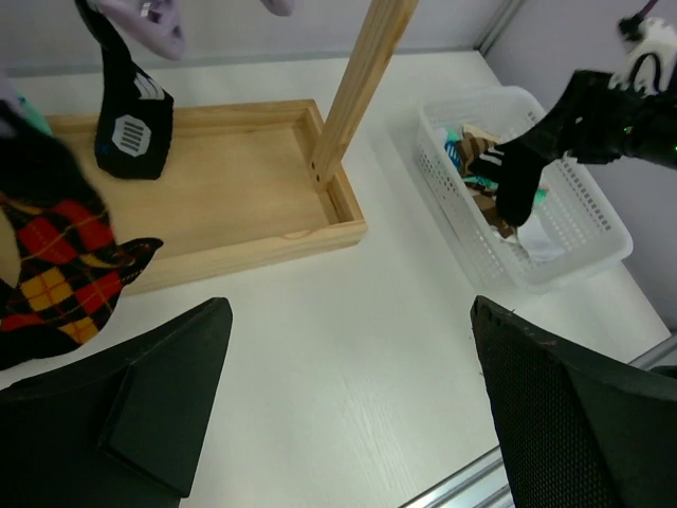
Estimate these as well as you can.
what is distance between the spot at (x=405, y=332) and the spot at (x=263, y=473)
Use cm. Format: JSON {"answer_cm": 25.2}
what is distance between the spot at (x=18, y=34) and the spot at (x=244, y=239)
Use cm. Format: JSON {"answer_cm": 40.9}
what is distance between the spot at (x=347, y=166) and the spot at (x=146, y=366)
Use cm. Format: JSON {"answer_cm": 61.0}
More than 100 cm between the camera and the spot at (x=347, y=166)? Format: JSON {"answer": false}
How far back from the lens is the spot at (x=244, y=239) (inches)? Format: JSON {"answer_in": 22.1}
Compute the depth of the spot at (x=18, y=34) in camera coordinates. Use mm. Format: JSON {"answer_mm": 551}
